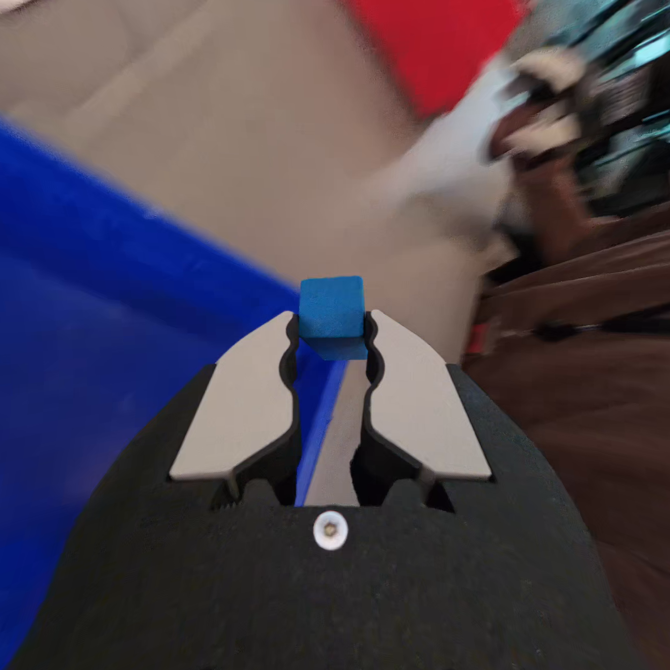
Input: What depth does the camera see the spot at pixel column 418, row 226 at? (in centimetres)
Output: 40.9 cm.
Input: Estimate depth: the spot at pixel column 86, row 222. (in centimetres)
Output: 17.5 cm.
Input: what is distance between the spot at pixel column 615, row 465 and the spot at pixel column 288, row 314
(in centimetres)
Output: 34.4 cm.
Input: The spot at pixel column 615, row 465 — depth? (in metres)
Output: 0.264 m.
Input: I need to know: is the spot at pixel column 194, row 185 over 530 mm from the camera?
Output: No.
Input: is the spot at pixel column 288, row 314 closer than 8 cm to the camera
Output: No.
